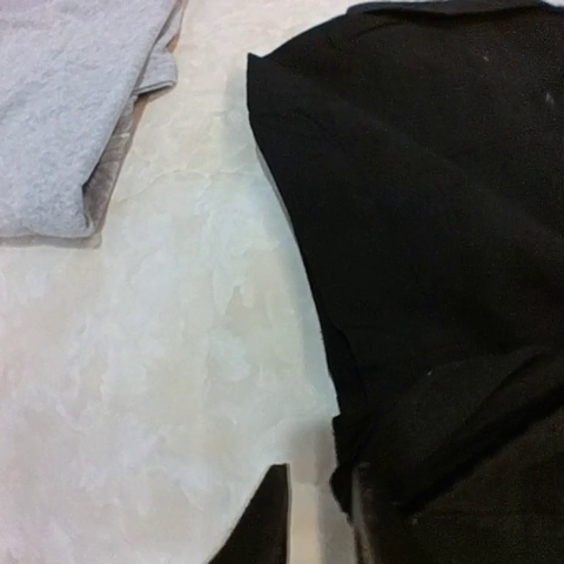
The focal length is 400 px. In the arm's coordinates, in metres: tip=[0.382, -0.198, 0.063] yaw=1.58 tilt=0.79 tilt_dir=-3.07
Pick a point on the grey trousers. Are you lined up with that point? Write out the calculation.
Grey trousers: at (53, 118)
Spot straight below the gripper: (331, 458)
Gap right in the picture ≈ -0.170 m
Gap up in the picture ≈ 0.179 m
Picture right, in the arm's axes = (cos(yaw), sin(yaw)) = (cos(1.58), sin(1.58)) = (-0.009, 1.000)
Picture up, in the arm's axes = (-sin(yaw), cos(yaw)) = (-1.000, -0.009)
Move = gap right * picture right + gap up * picture up = -0.170 * (-0.009, 1.000) + 0.179 * (-1.000, -0.009) = (-0.177, -0.172) m
New position = tip + move = (0.382, -0.198) + (-0.177, -0.172) = (0.205, -0.370) m
Length of the move = sqrt((-0.177)^2 + (-0.172)^2) = 0.247 m
Lined up (within 0.02 m)? 0.247 >= 0.02, so no
